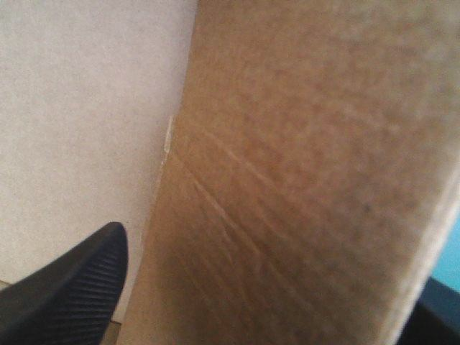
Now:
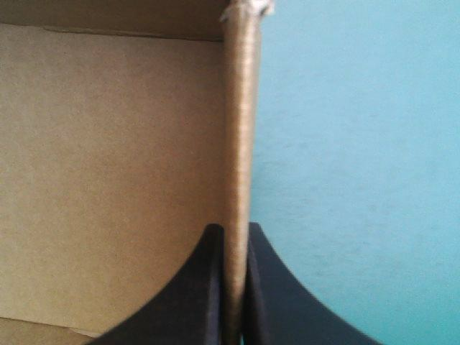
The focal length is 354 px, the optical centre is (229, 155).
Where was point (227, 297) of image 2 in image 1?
on the gripper
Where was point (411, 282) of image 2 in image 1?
out of view
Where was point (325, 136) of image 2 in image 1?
out of view
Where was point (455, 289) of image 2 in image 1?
out of view
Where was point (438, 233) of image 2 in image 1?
out of view
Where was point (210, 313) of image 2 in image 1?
on the gripper
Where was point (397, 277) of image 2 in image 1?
out of view
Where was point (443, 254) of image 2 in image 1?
out of view
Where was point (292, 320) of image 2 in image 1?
on the gripper
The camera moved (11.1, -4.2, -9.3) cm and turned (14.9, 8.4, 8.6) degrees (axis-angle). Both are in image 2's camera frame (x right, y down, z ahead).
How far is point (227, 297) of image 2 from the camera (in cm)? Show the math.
Match in image 1: it moves with the camera, so can't triangulate
Estimated depth ~ 9.3 cm
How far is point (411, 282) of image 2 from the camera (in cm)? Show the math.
Match in image 1: out of view, so can't triangulate
Estimated depth ~ 26.7 cm
